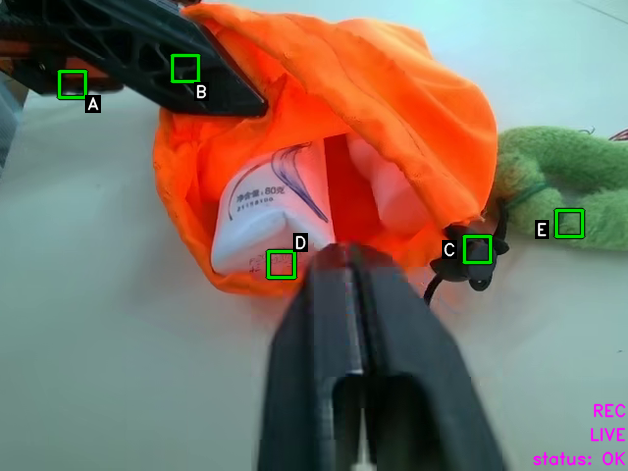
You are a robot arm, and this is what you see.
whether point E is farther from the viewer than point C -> Yes
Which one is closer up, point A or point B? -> Point B.
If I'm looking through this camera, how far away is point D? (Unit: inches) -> 5.0 in from the camera.
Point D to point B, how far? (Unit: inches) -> 2.8 in
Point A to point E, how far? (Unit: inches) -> Straight line: 7.7 in.
